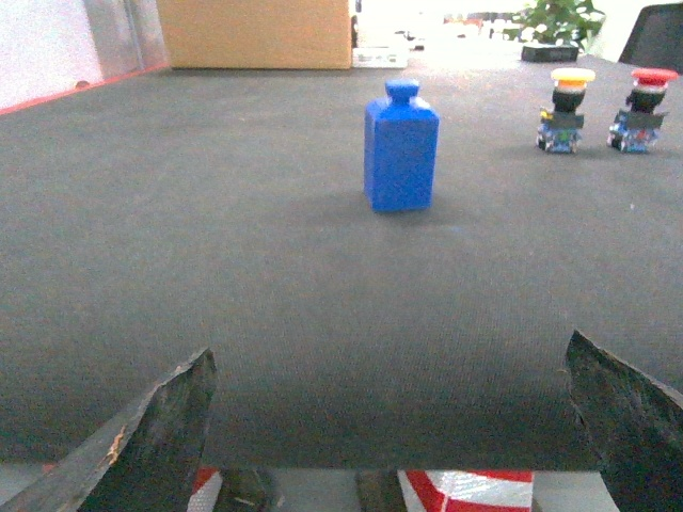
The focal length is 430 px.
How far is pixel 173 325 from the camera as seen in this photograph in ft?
0.74

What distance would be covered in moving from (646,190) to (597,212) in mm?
80

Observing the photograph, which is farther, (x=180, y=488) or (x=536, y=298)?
(x=536, y=298)

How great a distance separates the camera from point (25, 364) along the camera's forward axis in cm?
20.8

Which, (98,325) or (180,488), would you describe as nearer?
(180,488)

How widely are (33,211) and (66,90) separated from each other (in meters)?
0.68

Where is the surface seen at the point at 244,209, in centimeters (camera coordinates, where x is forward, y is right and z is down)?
(34.3, -8.5, -4.6)

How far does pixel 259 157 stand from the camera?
45.8cm

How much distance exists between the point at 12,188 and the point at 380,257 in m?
0.35

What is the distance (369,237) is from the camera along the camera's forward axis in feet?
0.99

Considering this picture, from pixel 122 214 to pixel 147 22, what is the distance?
1100mm

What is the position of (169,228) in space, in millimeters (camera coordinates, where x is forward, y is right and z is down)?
(315, -134, -29)

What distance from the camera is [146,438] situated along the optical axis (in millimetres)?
73

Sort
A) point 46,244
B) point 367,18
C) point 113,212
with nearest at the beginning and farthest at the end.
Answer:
point 46,244
point 113,212
point 367,18

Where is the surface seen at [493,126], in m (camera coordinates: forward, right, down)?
(0.563, 0.184, -0.185)

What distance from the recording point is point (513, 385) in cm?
19.7

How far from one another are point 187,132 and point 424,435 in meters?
0.50

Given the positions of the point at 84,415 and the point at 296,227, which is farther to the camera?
the point at 296,227

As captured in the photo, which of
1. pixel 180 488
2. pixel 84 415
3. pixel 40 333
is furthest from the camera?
pixel 40 333

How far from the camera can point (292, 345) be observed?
215 mm

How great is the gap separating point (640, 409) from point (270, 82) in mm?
939

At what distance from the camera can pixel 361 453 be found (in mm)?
189

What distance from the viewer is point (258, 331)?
0.727 feet
